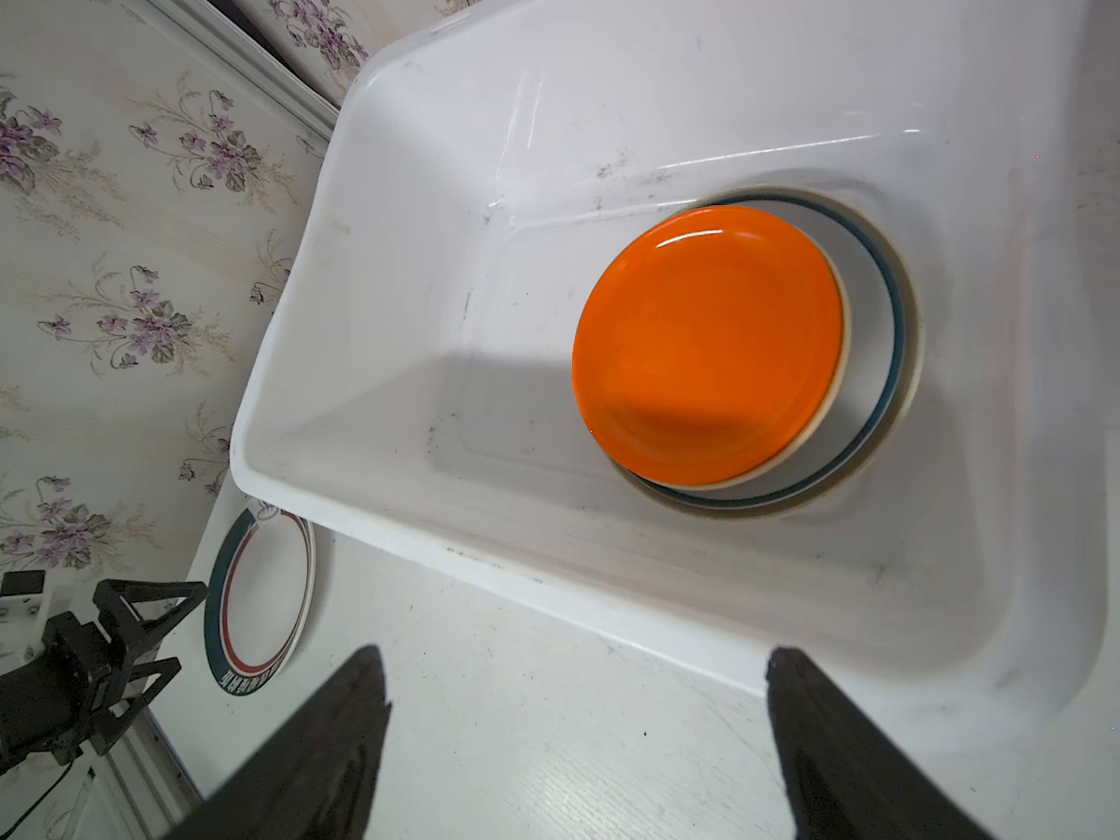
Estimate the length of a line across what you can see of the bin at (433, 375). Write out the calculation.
True size ≈ 41.2 cm
Opposite edges: (262, 344), (1101, 344)
Apparent size = 1101 - 262 = 839 px
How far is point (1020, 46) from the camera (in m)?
0.16
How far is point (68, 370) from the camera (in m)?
0.55
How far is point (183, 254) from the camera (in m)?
0.62
